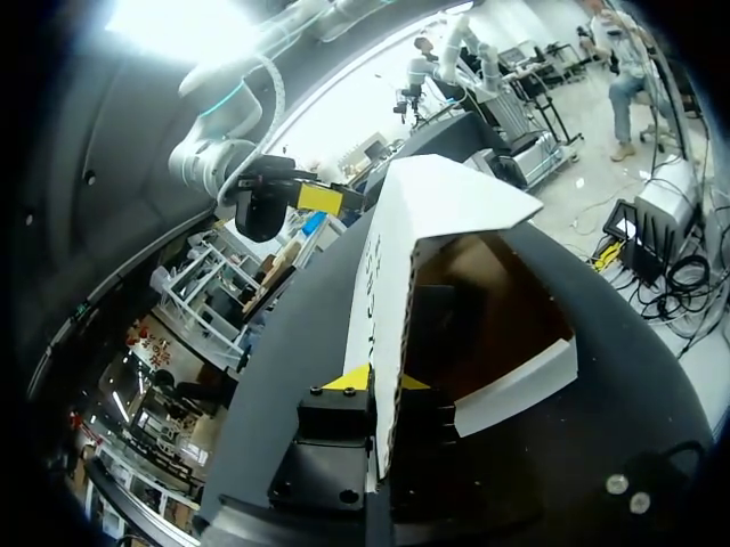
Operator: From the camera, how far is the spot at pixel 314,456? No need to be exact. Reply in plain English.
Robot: The camera is separated from the spot at pixel 314,456 by 6 cm.
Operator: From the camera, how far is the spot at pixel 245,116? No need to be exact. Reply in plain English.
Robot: The camera is separated from the spot at pixel 245,116 by 29 cm.
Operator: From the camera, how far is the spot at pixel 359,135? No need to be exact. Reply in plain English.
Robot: The camera is separated from the spot at pixel 359,135 by 390 cm.
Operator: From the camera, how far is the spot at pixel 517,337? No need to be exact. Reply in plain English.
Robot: The camera is separated from the spot at pixel 517,337 by 13 cm.
